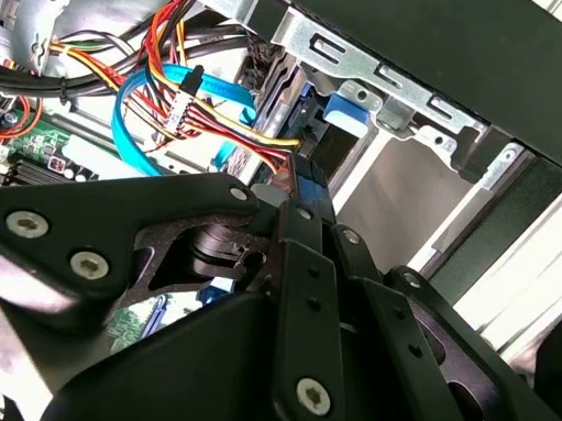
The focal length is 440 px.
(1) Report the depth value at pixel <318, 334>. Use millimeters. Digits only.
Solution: 77
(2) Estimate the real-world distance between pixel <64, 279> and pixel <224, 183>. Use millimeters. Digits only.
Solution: 55
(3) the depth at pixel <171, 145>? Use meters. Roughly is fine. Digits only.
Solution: 0.32
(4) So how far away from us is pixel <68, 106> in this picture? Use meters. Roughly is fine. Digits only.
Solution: 0.30
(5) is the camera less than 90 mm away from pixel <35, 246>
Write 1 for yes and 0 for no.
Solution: 1
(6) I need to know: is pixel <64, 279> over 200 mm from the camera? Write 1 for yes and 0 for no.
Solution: 0
